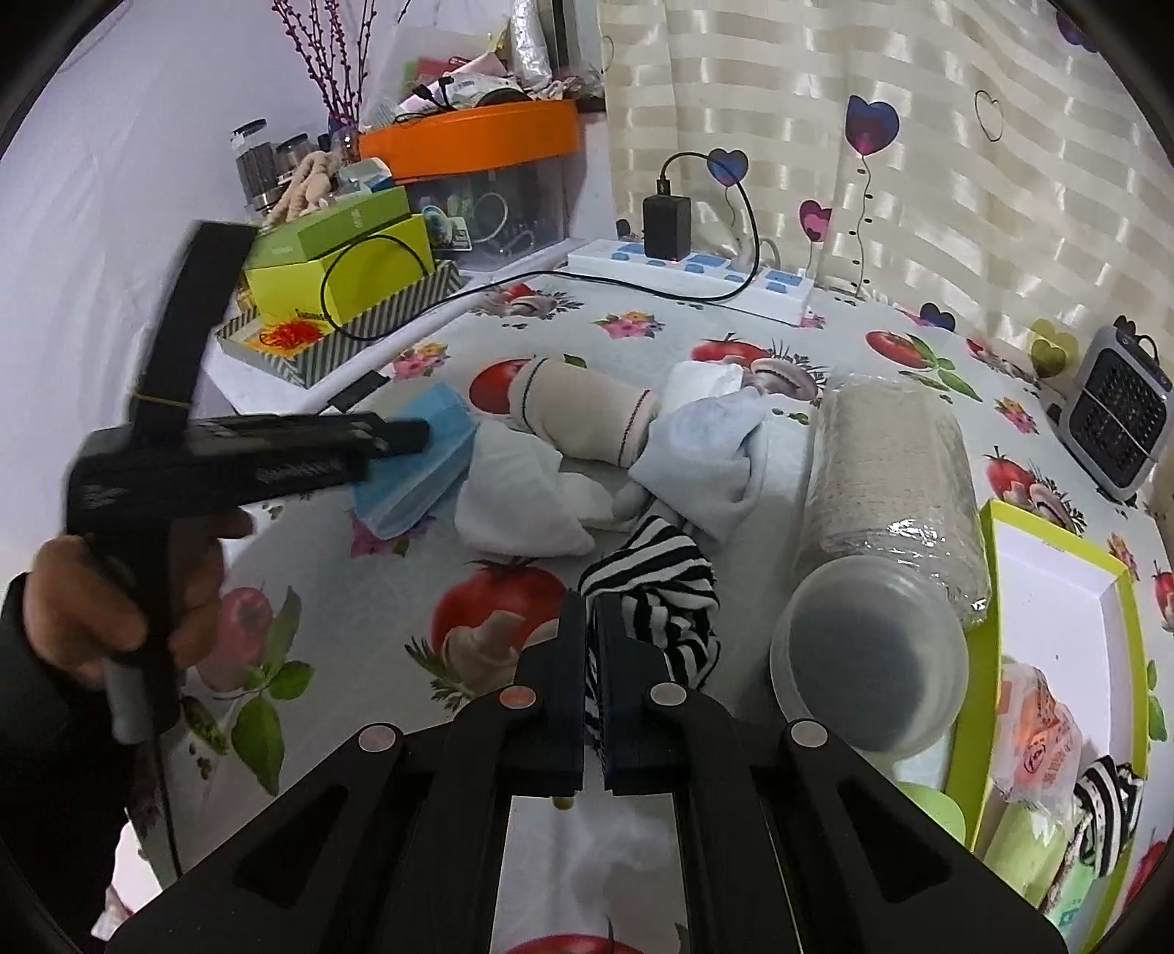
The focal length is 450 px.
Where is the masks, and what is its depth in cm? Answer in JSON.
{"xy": [419, 461], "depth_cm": 22.9}
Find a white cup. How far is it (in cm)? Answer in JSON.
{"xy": [866, 661], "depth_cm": 10.7}
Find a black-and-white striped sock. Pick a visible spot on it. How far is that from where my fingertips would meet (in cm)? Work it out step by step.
Where the fingertips would meet: pixel (587, 617), depth ≈ 12.9 cm
Black-and-white striped sock: pixel (661, 595), depth ≈ 14.4 cm
Forward = object depth − fingertip depth = 14.4 − 12.9 = 1.5 cm
Right of the fingertips ≈ 2.4 cm
Down from the fingertips ≈ -0.3 cm
Total distance = √(forward² + right² + down²) = √(1.5² + 2.4² + (-0.3)²) = 2.8 cm
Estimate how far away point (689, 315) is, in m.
0.379
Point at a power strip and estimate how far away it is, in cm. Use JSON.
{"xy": [690, 271], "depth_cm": 39.4}
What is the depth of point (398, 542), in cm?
22.7
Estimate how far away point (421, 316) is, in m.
0.437
